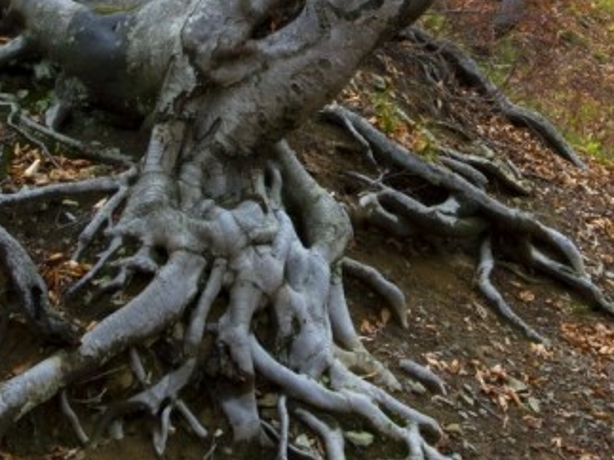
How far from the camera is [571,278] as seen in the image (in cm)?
725

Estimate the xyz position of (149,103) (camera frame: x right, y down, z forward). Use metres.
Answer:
(-0.81, -0.66, 5.69)

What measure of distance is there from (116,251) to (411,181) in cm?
268

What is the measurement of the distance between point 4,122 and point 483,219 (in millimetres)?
3096

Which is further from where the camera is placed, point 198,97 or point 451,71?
point 451,71

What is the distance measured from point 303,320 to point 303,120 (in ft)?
3.11

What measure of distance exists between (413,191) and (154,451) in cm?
318

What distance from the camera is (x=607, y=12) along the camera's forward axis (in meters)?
24.1

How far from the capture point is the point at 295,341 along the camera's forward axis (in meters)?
5.08

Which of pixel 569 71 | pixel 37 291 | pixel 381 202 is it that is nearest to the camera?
pixel 37 291

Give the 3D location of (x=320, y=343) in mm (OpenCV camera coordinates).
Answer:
(67, 528, 5084)

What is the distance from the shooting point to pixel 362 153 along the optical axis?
23.4 ft

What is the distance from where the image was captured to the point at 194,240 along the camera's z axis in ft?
16.4

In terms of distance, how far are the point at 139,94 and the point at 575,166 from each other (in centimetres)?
528

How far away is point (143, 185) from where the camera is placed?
5250 millimetres

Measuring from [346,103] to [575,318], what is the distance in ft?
7.47

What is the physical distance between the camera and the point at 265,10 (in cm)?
493

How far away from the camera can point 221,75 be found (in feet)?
16.6

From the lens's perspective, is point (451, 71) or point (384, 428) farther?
point (451, 71)

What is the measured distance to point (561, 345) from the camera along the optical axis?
6615 millimetres

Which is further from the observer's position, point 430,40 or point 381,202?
point 430,40

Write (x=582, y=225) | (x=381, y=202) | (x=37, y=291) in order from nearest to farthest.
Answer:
(x=37, y=291) → (x=381, y=202) → (x=582, y=225)

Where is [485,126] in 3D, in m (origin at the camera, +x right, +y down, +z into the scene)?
(1.61, -0.93, 9.58)
